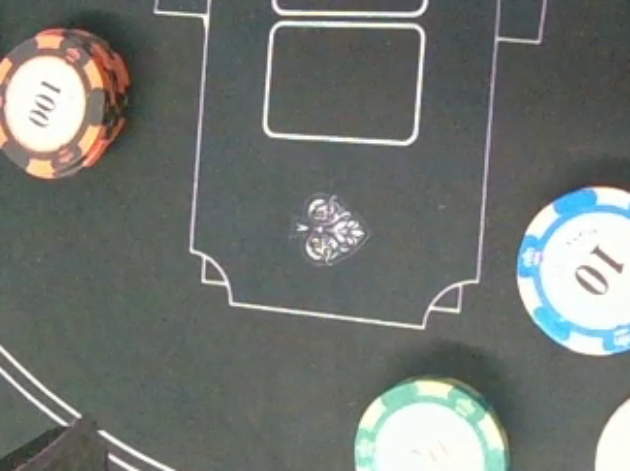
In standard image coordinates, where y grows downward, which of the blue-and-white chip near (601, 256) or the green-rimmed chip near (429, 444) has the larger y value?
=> The green-rimmed chip.
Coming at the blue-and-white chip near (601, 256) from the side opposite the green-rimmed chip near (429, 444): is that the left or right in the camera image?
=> Right.
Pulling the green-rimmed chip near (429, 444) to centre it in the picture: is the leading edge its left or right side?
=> Left.
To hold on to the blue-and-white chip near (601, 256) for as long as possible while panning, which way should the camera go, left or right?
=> Right.
